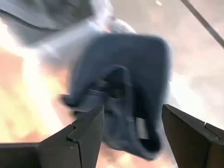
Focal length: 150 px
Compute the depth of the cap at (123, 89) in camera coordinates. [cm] approx. 21.9 cm
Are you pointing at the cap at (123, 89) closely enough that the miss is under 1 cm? no
